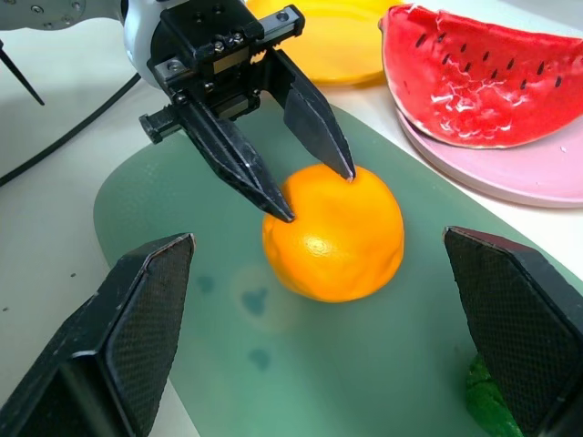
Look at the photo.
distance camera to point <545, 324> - 6.2 centimeters
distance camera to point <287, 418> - 16.6 centimeters
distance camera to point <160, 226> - 23.1 centimeters
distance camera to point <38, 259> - 22.0 centimeters
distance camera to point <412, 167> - 26.1 centimeters
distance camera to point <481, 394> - 14.6 centimeters
